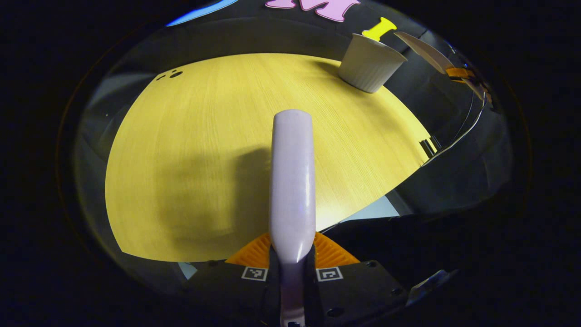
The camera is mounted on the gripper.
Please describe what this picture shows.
A wide-angle view shows a gripper with orange parts holding a pale, rounded object in front of a yellowish wooden table, with a ribbed grey container near the far edge and another gripper-like device at the upper right.
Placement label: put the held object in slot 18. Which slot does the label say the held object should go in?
Slot 18
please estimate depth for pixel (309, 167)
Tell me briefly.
Around 0.123 meters.
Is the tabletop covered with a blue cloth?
No, the tabletop is bare and has a yellowish wood look.
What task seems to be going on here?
A gripper seems to be holding a pale, rounded object over a table, perhaps to move or use it.
